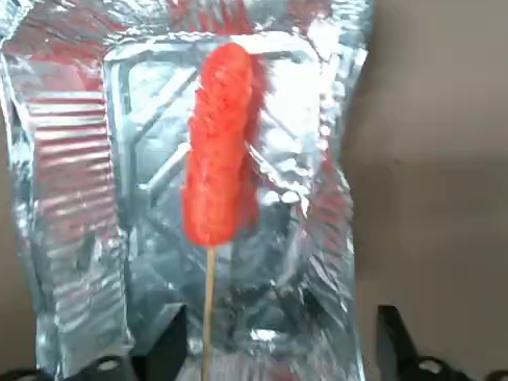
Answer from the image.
Tell me the horizontal and vertical moves to align the end effector with the sausage @ (218, 144). 3.3 cm to the left and 6.6 cm up in the gripper's frame.
Please find the distance between the aluminum foil pan @ (69, 171) and the gripper's fingertips. I'd put it at 12.3 cm.
After a 2 cm push forward along its pointing axis, is the end effector still shy of the sausage @ (218, 144)? Yes.
